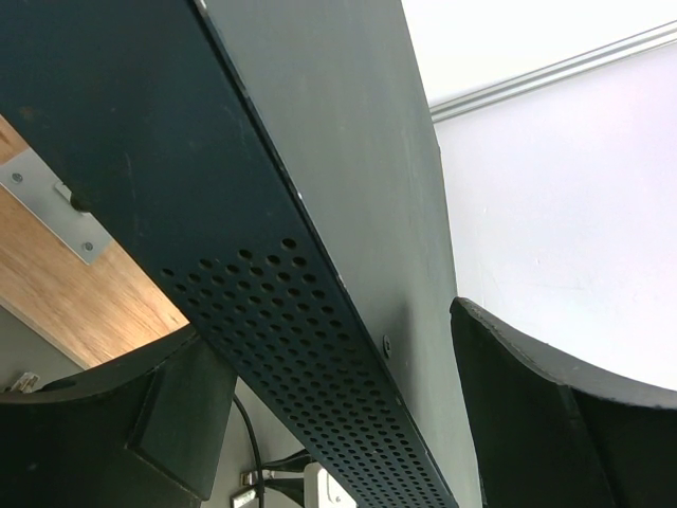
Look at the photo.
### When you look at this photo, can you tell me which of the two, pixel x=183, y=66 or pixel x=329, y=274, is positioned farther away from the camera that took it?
pixel x=329, y=274

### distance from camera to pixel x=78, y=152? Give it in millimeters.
approximately 73 mm

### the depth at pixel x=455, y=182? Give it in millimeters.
approximately 929 mm

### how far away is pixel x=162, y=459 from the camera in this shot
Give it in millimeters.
approximately 86 mm

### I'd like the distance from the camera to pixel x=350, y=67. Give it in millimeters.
approximately 134 mm

